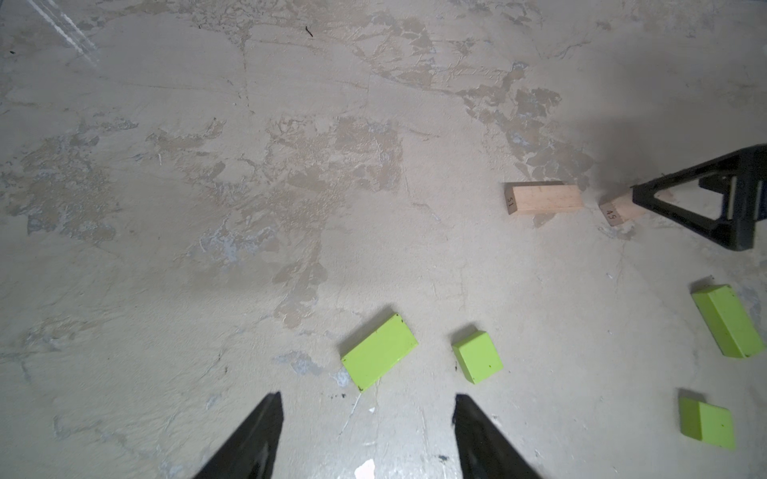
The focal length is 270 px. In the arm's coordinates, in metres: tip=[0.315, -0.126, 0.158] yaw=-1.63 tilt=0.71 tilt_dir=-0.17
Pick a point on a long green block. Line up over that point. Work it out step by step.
Long green block: at (378, 351)
Going straight down, the gripper lands at: (349, 335)
Error right in the picture ≈ 0.024 m
Error up in the picture ≈ -0.011 m
Picture right, in the arm's axes = (cos(yaw), sin(yaw)) = (cos(-1.63), sin(-1.63)) = (-0.059, -0.998)
Picture up, in the arm's axes = (-sin(yaw), cos(yaw)) = (0.998, -0.059)
Move = error right × picture right + error up × picture up = 0.024 × (-0.059, -0.998) + (-0.011) × (0.998, -0.059) = (-0.012, -0.023) m
New position = tip + move = (0.315, -0.126) + (-0.012, -0.023) = (0.303, -0.149) m
Distance to move = √((-0.012)² + (-0.023)²) = 0.026 m
Lined up before the move (within 0.02 m)? 0.026 ≥ 0.02, so no
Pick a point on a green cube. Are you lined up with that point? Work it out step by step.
Green cube: at (477, 356)
Going straight down, the gripper lands at: (349, 335)
Error right in the picture ≈ 0.109 m
Error up in the picture ≈ -0.016 m
Picture right, in the arm's axes = (cos(yaw), sin(yaw)) = (cos(-1.63), sin(-1.63)) = (-0.059, -0.998)
Picture up, in the arm's axes = (-sin(yaw), cos(yaw)) = (0.998, -0.059)
Move = error right × picture right + error up × picture up = 0.109 × (-0.059, -0.998) + (-0.016) × (0.998, -0.059) = (-0.022, -0.108) m
New position = tip + move = (0.315, -0.126) + (-0.022, -0.108) = (0.293, -0.234) m
Distance to move = √((-0.022)² + (-0.108)²) = 0.110 m
Lined up (within 0.02 m)? 0.110 ≥ 0.02, so no
